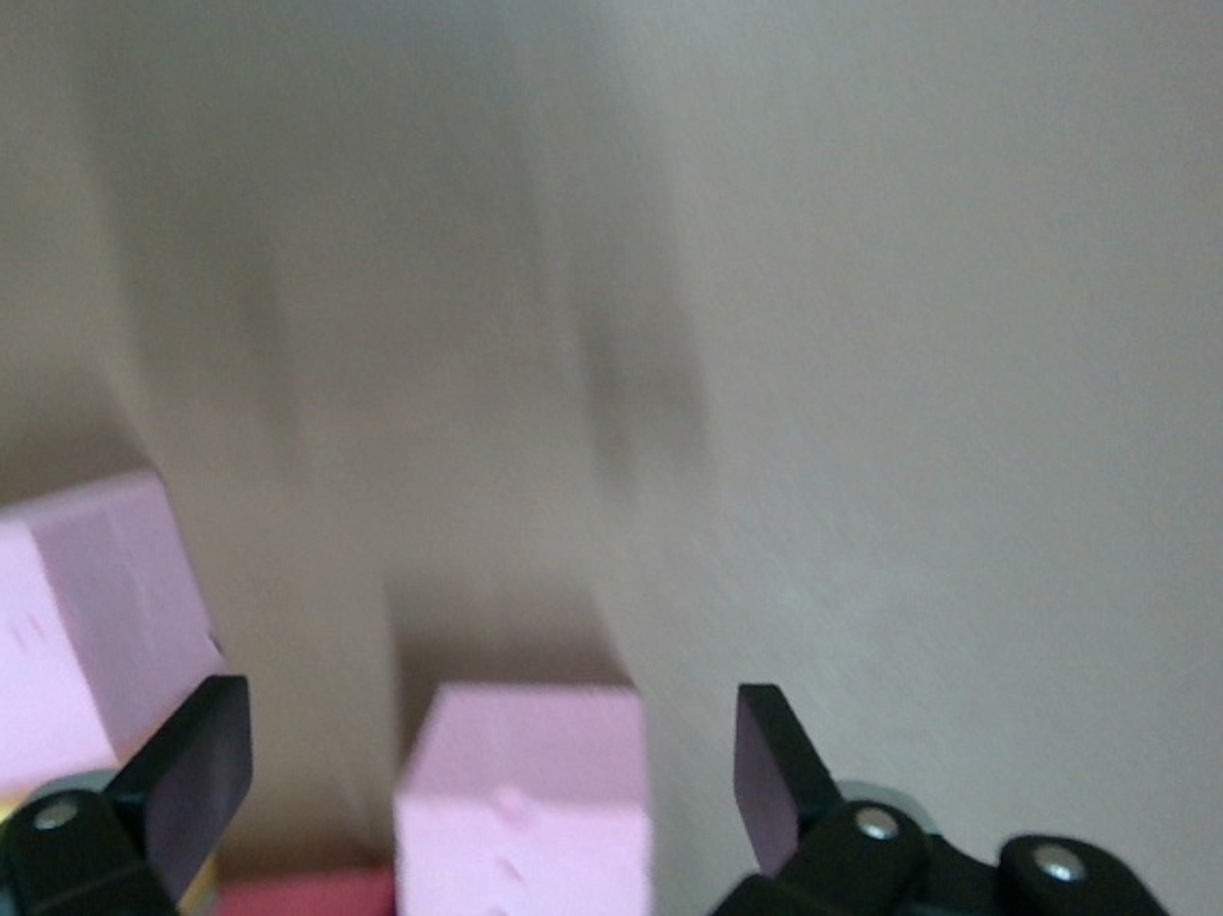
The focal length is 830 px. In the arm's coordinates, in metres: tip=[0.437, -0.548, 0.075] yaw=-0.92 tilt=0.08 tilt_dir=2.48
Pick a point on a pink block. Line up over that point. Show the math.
Pink block: at (517, 799)
Going straight down, the gripper lands at: (534, 590)
Offset right in the picture ≈ 0.001 m
Offset up in the picture ≈ -0.031 m
Picture right, in the arm's axes = (cos(yaw), sin(yaw)) = (cos(-0.92), sin(-0.92)) = (0.606, -0.796)
Picture up, in the arm's axes = (-sin(yaw), cos(yaw)) = (0.796, 0.606)
Move = offset right · picture right + offset up · picture up = 0.001 · (0.606, -0.796) + (-0.031) · (0.796, 0.606) = (-0.024, -0.020) m
New position = tip + move = (0.437, -0.548) + (-0.024, -0.020) = (0.413, -0.568) m
Distance to move = √((-0.024)² + (-0.020)²) = 0.031 m
Already lined up (within 0.02 m)? 0.031 ≥ 0.02, so no
